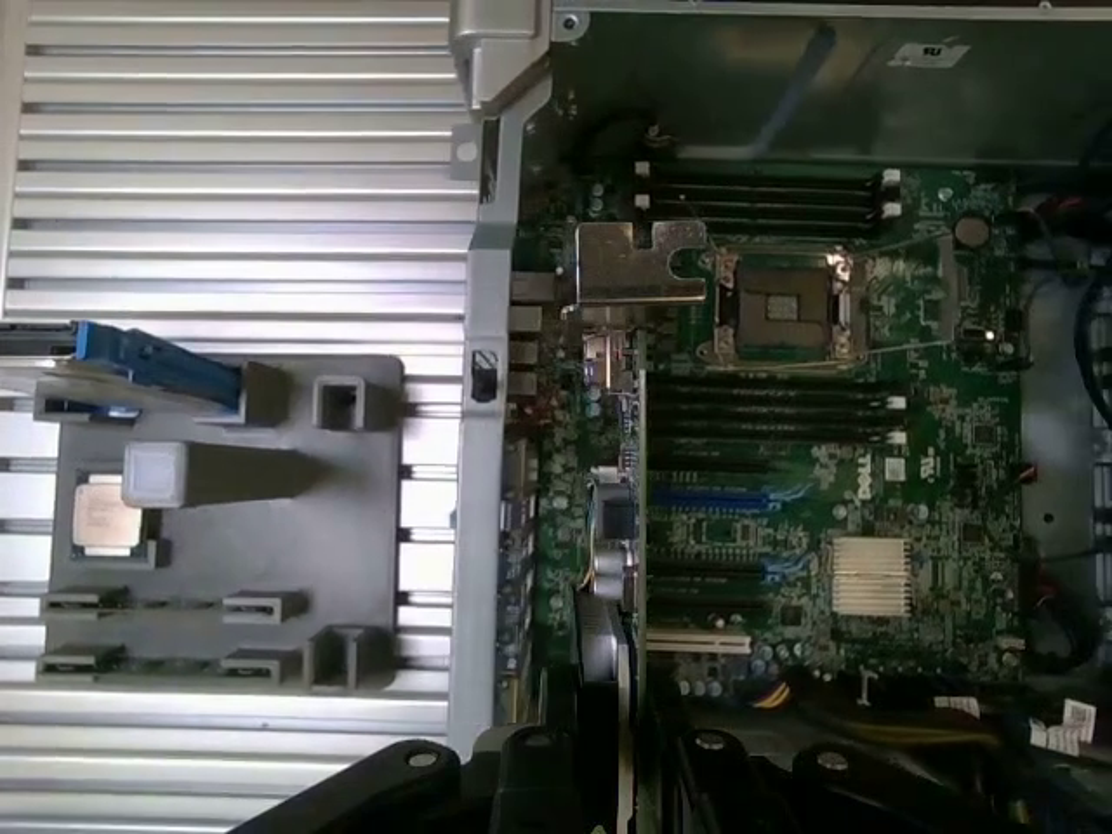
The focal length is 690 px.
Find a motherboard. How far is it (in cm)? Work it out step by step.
Position in the image: (836, 473)
Edge pixels: (531, 435), (1019, 419)
Size in pixels = √((1019 - 531)² + (435 - 419)²) = 488 px
True size ≈ 29.1 cm
Depth = focal length × true size / size in pixels = 690 × 29.1 / 488 = 41.1 cm
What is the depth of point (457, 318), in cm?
43.9
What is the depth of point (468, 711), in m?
0.252
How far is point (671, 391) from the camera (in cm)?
40.8
